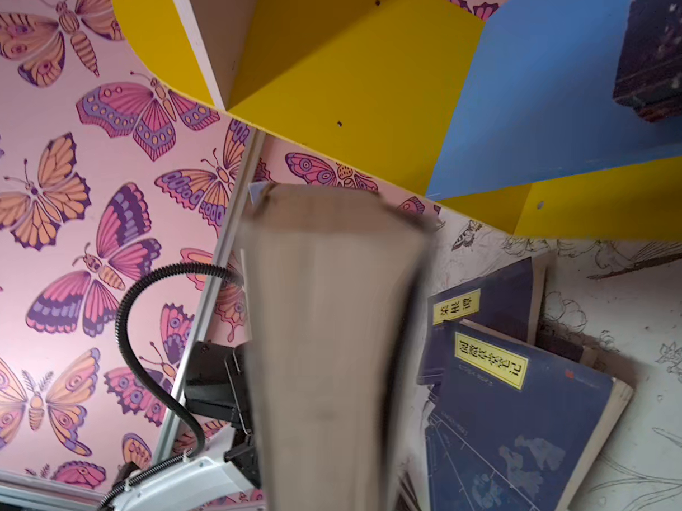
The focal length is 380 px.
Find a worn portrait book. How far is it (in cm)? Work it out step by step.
Position in the image: (532, 408)
Endpoints: (444, 375), (593, 460)
Size in pixels = √((593 − 444)² + (460 − 375)²) = 172 px
Actual size ≈ 17.5 cm
Depth = focal length × actual size ÷ size in pixels = 380 × 17.5 ÷ 172 = 38.7 cm
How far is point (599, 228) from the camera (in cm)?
37.3
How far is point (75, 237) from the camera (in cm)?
72.1
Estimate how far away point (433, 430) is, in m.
0.52
